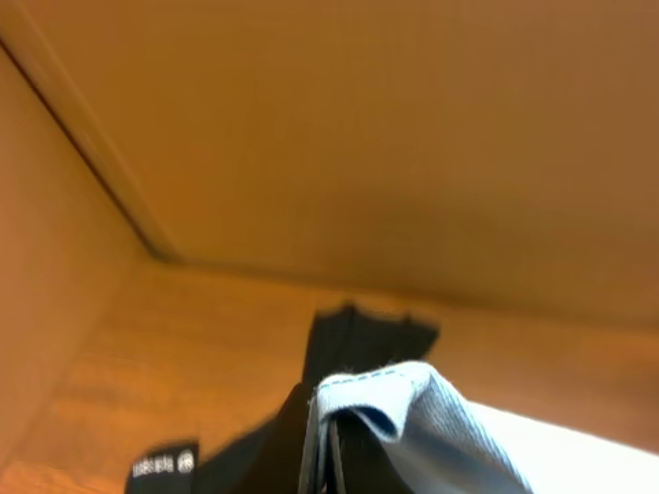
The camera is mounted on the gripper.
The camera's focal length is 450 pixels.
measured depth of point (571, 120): 42.8 centimetres
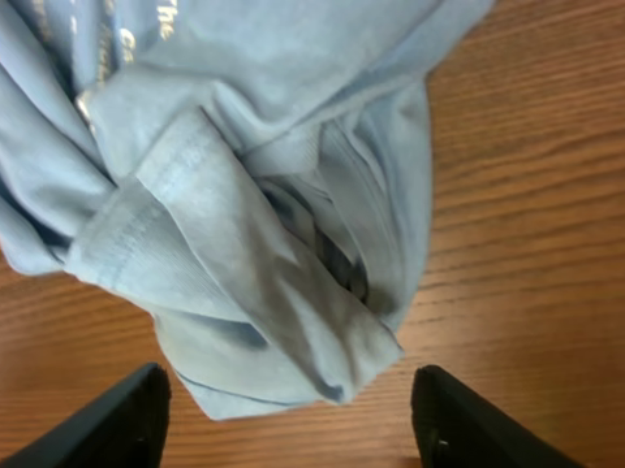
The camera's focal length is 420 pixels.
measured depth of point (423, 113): 18.3 centimetres
